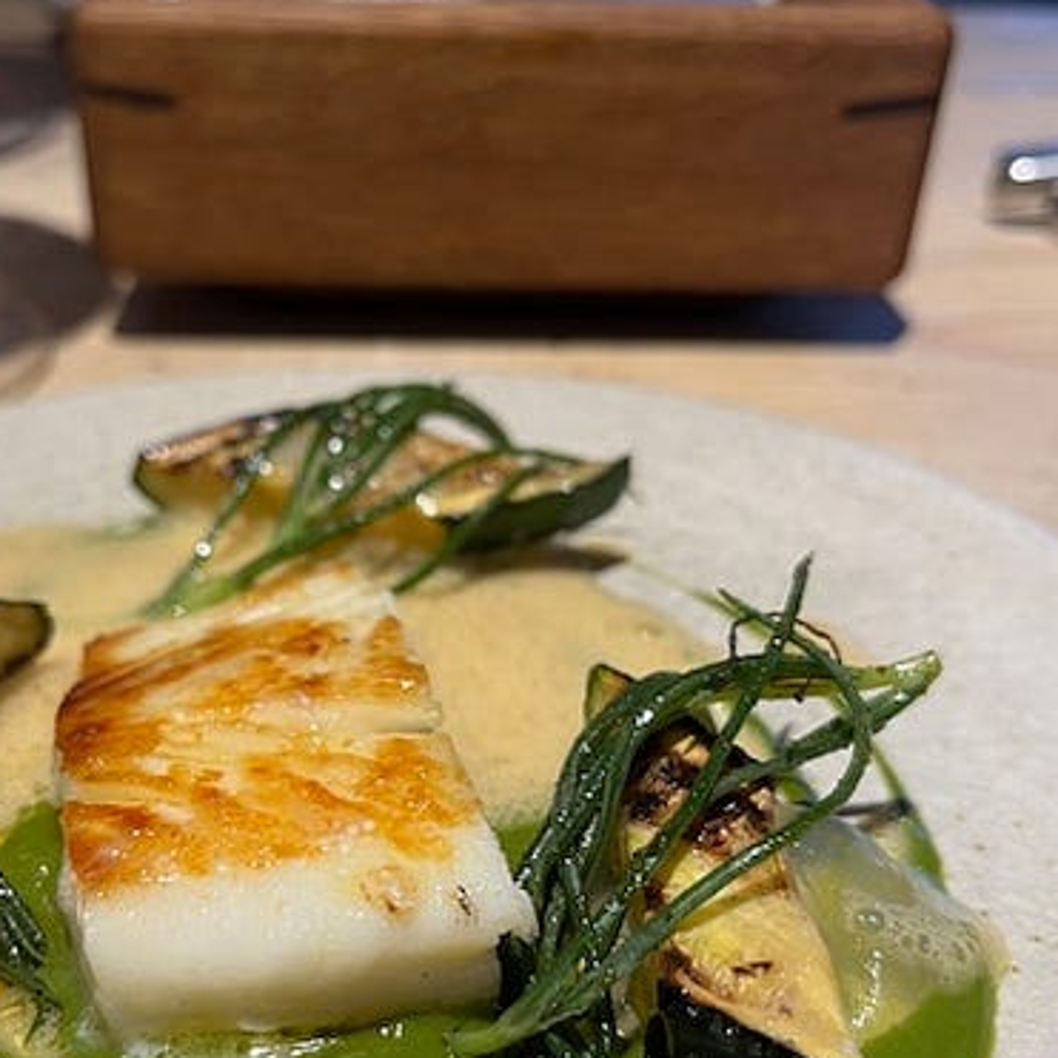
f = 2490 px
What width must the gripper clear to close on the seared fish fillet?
~5.7 cm.
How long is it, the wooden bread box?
~16.6 cm.
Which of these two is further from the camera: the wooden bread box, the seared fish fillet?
The wooden bread box.
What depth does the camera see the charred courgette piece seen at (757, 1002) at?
~30.2 cm.
